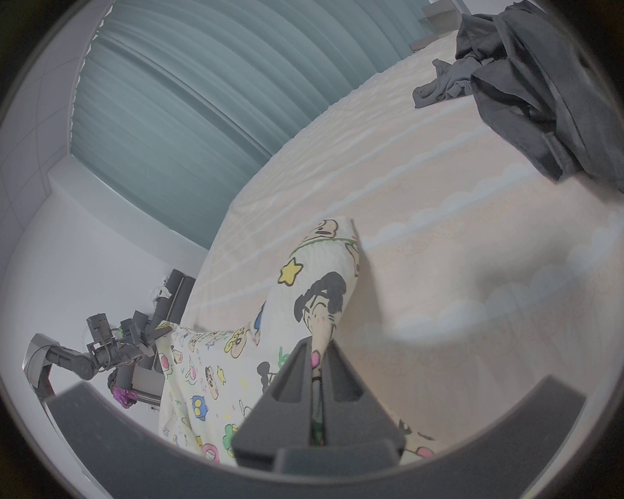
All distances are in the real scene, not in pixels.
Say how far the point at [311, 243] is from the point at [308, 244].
0.1 in

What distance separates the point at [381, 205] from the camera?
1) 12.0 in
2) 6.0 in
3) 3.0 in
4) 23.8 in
2

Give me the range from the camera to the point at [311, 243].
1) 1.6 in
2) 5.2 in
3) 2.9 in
2

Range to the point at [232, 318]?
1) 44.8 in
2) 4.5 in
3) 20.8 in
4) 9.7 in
4

